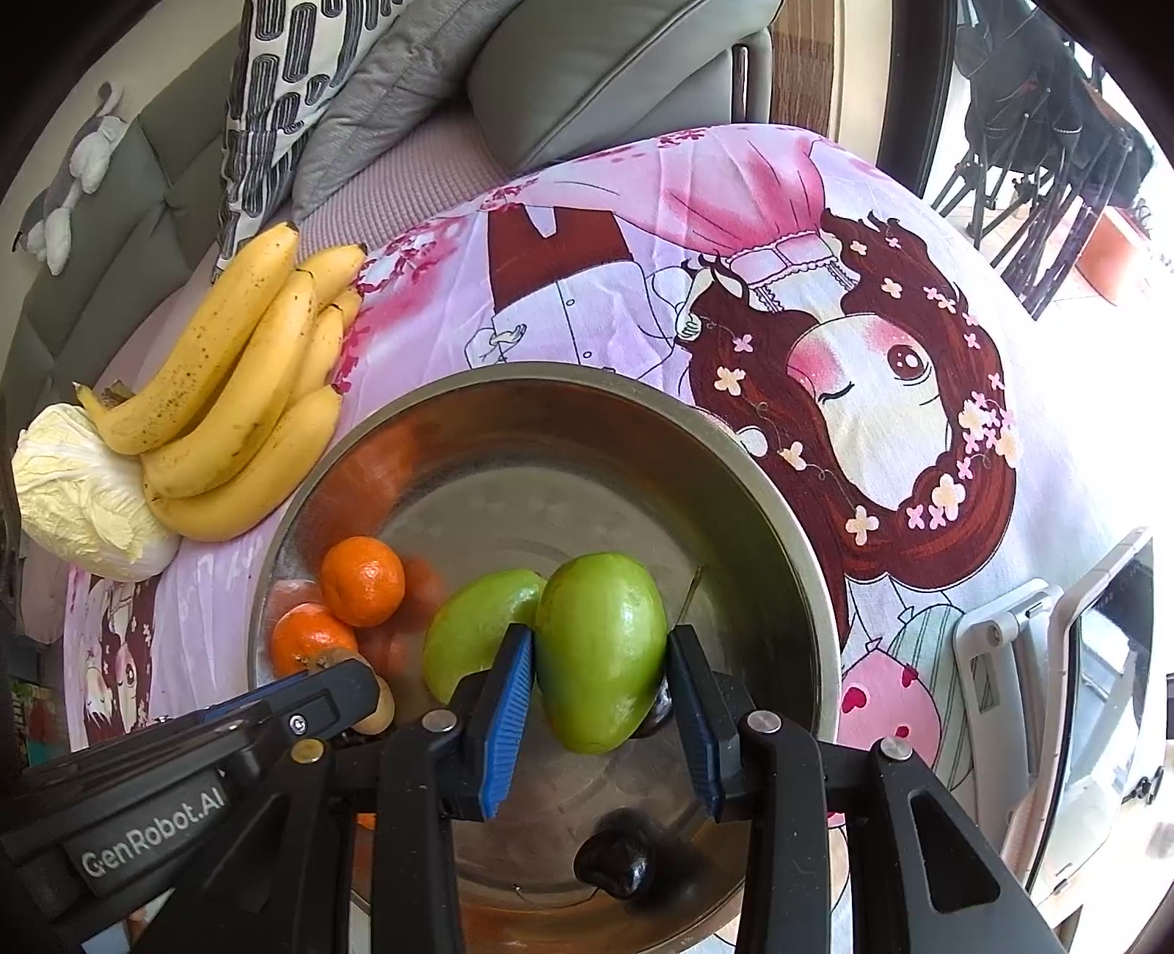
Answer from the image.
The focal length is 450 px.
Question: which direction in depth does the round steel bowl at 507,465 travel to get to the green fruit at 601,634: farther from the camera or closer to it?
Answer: closer

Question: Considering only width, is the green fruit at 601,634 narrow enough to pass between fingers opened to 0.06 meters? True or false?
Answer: true

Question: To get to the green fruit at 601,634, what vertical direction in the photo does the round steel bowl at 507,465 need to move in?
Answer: down

